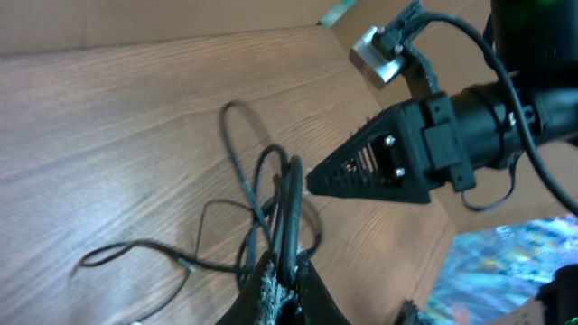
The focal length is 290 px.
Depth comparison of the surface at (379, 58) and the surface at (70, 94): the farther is the surface at (70, 94).
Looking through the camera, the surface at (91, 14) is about 42.1 centimeters away.
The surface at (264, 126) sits 63.2 centimeters from the camera.
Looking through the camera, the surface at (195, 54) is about 59.6 centimeters away.
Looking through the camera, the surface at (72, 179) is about 39.0 centimeters away.
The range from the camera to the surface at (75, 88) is 43.6 centimeters.
